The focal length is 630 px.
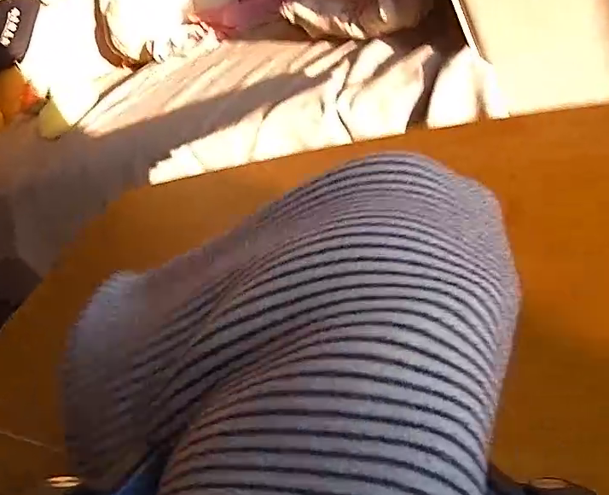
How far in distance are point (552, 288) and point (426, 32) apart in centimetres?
58.3

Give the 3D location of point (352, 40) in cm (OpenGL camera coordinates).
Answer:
(6.7, 29.0, -85.5)

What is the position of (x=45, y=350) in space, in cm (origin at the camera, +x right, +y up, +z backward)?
(-17.6, -6.7, -40.3)

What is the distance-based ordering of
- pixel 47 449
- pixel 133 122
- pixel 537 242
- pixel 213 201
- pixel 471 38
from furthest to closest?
1. pixel 133 122
2. pixel 471 38
3. pixel 213 201
4. pixel 47 449
5. pixel 537 242

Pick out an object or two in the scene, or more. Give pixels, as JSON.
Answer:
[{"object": "cloth", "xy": [323, 372]}]

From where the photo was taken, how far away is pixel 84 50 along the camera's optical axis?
1.776 metres

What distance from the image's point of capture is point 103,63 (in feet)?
5.701

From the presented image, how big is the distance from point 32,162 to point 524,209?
1.277m

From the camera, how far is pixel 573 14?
0.575 m

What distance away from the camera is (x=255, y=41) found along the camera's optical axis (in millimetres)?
1105

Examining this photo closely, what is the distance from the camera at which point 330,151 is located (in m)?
0.438

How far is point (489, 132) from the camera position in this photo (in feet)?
1.190

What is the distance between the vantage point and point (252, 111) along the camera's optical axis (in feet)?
2.890

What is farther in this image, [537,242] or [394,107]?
[394,107]

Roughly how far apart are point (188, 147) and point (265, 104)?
0.159m

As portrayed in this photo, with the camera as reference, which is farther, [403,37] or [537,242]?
[403,37]

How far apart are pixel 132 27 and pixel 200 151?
29.27 inches

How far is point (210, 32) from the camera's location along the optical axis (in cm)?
126.5
